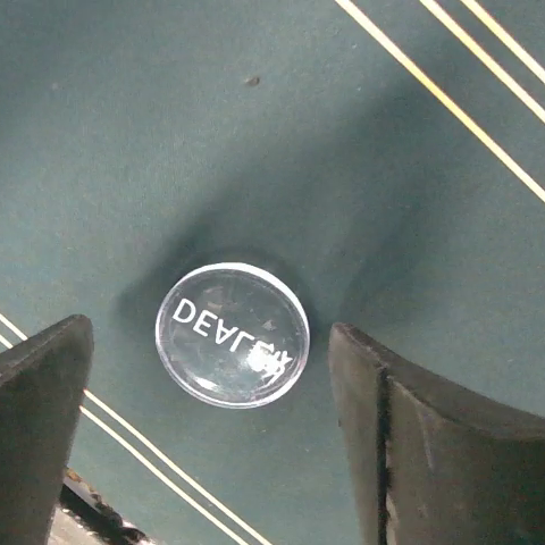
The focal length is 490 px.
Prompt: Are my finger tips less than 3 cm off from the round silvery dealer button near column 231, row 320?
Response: Yes

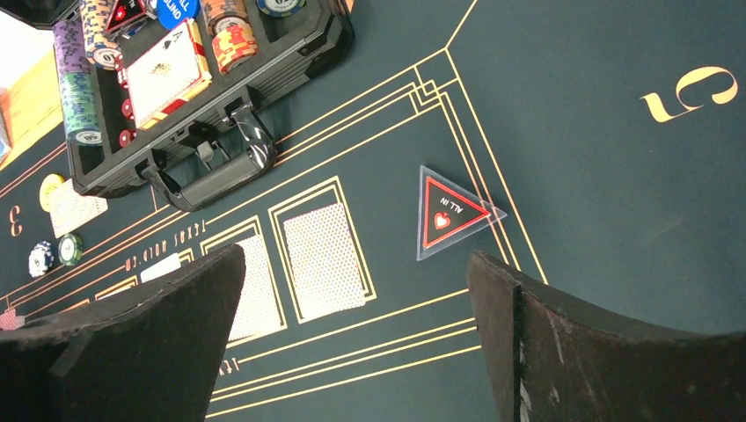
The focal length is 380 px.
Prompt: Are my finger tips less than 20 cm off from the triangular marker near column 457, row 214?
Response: Yes

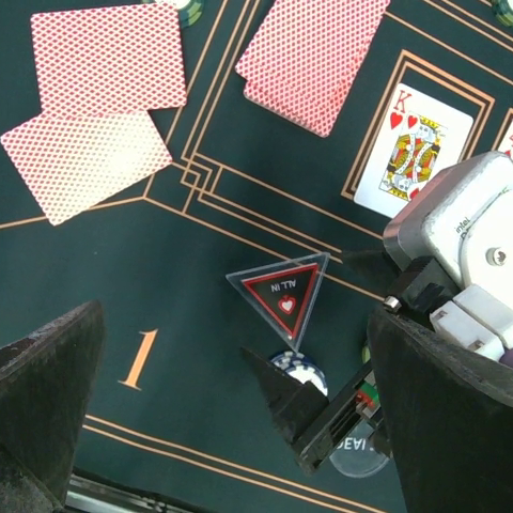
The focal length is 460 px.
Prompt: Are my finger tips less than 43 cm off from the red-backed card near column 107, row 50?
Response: Yes

